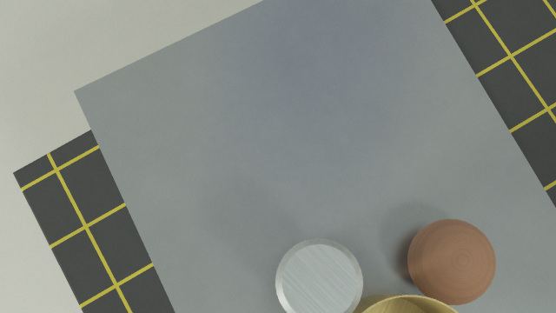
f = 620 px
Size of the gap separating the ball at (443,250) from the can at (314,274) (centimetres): 4.8
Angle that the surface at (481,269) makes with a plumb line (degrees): 60
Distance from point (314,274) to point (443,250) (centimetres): 12.1
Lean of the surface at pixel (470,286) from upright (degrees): 52
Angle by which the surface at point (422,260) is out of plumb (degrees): 36
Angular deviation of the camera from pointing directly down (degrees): 11
